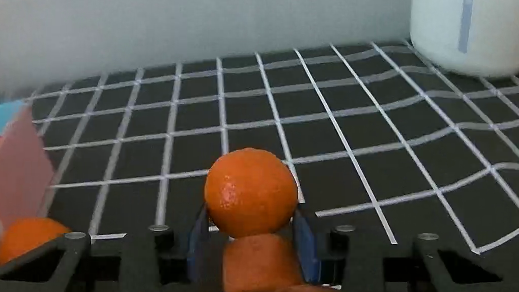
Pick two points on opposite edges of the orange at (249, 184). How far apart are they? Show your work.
Real size ≈ 3.3 cm
Opposite edges: (244, 149), (257, 234)
Apparent size = √((257 - 244)² + (234 - 149)²) = 86 px
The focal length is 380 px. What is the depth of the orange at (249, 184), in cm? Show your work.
Distance from the camera = focal length × real size / apparent size = 380 × 3.3 / 86 = 14.6 cm
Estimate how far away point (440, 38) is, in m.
0.306
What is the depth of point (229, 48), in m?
0.404
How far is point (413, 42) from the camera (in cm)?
34.7
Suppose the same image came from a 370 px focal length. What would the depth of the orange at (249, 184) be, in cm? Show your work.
Distance from the camera = focal length × real size / apparent size = 370 × 3.3 / 86 = 14.2 cm
